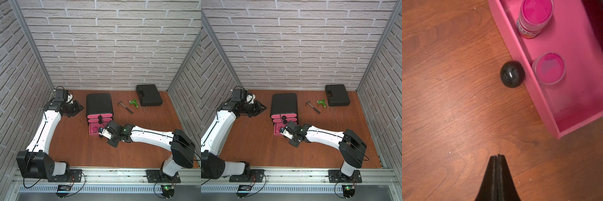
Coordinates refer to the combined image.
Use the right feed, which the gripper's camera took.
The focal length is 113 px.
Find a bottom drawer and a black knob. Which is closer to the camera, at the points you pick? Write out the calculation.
Bottom drawer: pixel (585, 97), depth ~ 16.2 cm
Black knob: pixel (512, 74), depth ~ 12.7 cm
Depths: 12.7 < 16.2
Answer: black knob
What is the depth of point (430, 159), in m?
0.159
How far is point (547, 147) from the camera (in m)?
0.170
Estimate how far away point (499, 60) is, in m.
0.156
